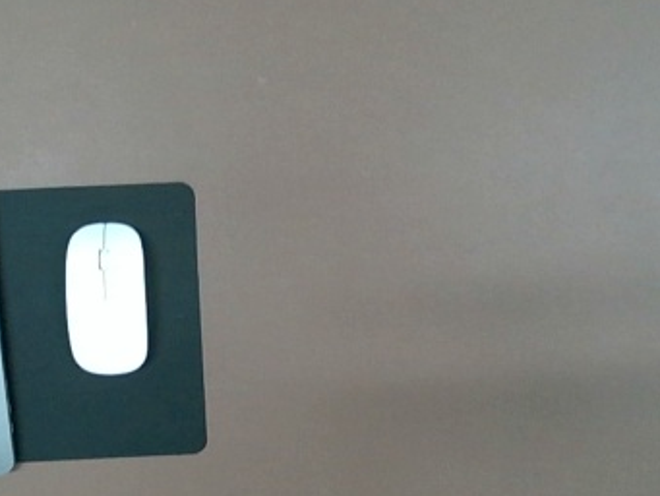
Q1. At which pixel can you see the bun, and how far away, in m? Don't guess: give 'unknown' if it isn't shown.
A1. unknown

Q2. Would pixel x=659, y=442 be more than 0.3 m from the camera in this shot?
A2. Yep

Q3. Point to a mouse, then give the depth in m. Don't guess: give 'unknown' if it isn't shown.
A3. x=107, y=299, 0.550 m

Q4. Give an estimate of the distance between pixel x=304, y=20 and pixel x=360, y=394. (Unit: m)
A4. Approximately 0.287 m

